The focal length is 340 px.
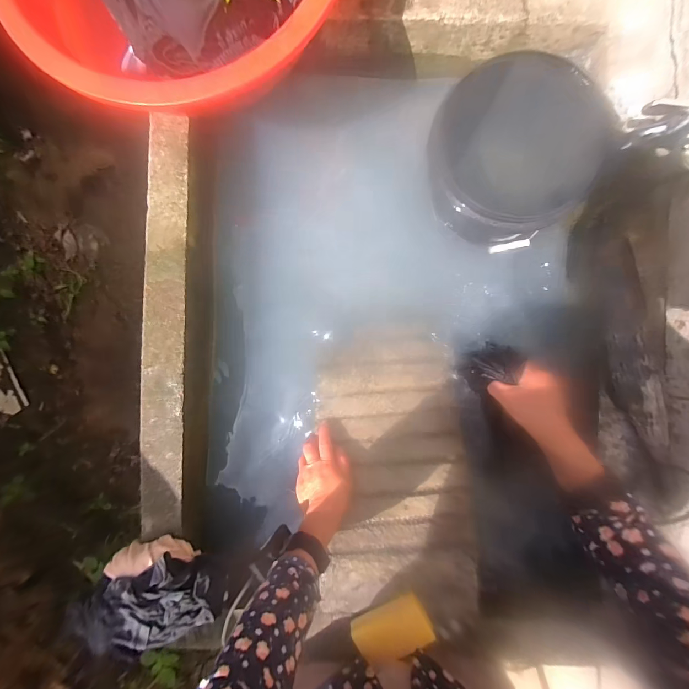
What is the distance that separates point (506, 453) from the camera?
2.199 ft

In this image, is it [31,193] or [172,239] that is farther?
[31,193]

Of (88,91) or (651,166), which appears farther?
(651,166)

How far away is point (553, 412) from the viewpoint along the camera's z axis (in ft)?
1.33

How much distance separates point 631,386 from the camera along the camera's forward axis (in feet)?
1.60

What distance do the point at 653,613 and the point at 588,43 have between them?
80.9 cm

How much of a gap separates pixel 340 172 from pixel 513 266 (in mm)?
369

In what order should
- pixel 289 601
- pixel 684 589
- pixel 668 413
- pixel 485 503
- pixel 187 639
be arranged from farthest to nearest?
pixel 485 503, pixel 187 639, pixel 668 413, pixel 289 601, pixel 684 589

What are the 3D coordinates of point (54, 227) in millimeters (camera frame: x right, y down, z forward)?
(-1107, -447, 1279)

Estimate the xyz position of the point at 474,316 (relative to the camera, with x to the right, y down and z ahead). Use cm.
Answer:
(24.2, -5.3, 62.3)

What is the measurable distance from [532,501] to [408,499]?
0.878ft

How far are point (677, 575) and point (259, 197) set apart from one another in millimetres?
729

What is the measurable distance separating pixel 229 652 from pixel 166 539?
26.0 centimetres

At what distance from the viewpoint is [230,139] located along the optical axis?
1.907ft

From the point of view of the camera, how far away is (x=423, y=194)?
2.078 ft

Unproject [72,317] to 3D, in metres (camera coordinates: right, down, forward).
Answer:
(-0.999, -0.100, 1.231)

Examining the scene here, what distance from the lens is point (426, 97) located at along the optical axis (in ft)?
2.14

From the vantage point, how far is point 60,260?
123.5 cm

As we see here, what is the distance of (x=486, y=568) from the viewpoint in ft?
2.04

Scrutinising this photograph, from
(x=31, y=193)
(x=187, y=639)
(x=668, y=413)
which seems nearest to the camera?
(x=668, y=413)

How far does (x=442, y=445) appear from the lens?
57.4 centimetres

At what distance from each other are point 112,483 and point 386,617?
1.18 metres
